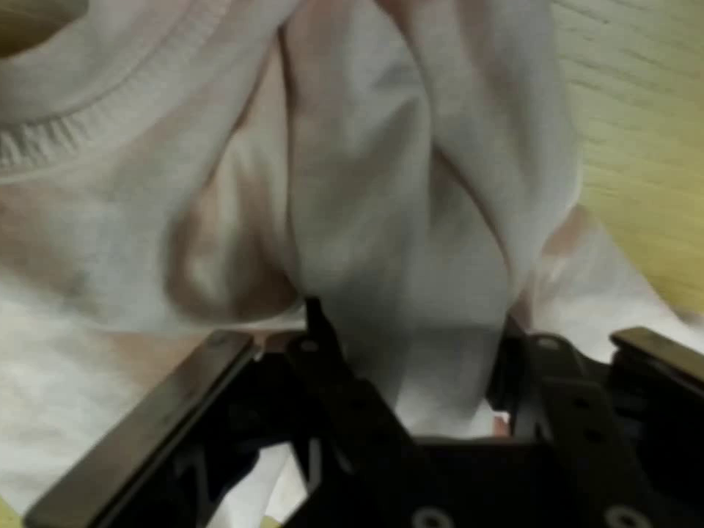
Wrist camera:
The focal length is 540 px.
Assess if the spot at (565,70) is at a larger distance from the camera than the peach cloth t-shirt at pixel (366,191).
Yes.

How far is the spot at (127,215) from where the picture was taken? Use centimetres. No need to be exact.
14

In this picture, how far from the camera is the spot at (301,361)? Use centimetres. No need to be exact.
12

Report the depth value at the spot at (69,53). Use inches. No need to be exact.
5

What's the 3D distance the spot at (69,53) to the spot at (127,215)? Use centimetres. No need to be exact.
4

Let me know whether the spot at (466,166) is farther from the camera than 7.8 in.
No.

